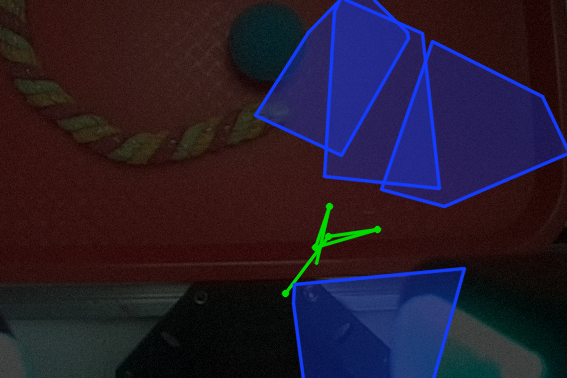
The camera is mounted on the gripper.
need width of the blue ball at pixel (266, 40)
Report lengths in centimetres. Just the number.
4.0
